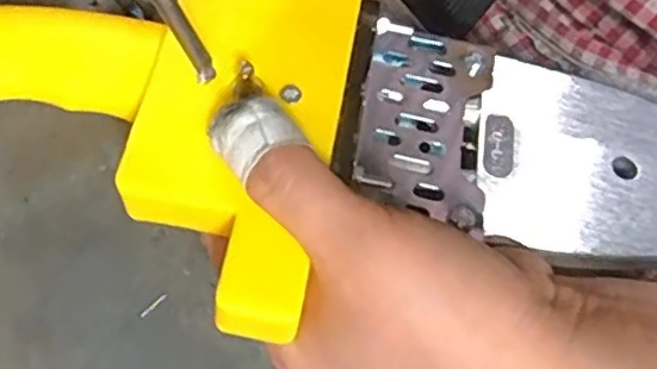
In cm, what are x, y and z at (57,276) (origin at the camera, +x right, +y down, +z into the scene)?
(-9.7, 3.3, 26.2)

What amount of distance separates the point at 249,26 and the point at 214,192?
0.060 metres

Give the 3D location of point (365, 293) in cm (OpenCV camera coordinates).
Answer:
(0.9, 2.7, 18.4)

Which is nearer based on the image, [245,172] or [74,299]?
[245,172]

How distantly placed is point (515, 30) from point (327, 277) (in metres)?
0.181

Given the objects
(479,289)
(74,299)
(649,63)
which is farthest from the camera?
(649,63)

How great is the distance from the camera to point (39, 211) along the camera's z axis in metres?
0.265

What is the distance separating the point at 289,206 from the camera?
18.7 centimetres

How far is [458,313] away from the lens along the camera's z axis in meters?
0.180

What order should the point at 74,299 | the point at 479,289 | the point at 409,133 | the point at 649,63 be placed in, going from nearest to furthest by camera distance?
the point at 479,289
the point at 409,133
the point at 74,299
the point at 649,63

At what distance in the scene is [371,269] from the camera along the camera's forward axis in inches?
7.18

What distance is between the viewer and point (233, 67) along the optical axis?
0.223 metres

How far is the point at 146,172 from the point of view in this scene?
206 millimetres

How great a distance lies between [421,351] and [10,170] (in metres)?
0.171

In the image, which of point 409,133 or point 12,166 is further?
point 12,166

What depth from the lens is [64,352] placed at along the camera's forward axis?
0.845ft

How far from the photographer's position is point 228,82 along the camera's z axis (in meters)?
0.220

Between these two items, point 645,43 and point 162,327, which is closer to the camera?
point 162,327

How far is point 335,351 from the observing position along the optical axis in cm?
19.4

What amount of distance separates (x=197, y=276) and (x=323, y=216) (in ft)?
0.301

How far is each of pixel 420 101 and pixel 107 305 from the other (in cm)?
13.1

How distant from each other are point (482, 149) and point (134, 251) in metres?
0.128

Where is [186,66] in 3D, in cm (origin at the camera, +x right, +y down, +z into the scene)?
(-4.4, -3.7, 22.1)
